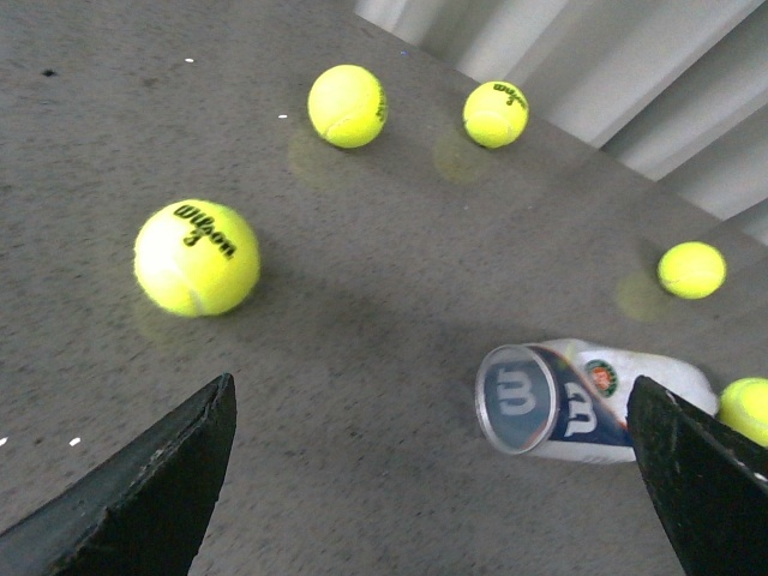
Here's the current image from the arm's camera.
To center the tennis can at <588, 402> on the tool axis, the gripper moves 12.8cm to the right and 15.2cm down.
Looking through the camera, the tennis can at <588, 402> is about 31.8cm away.
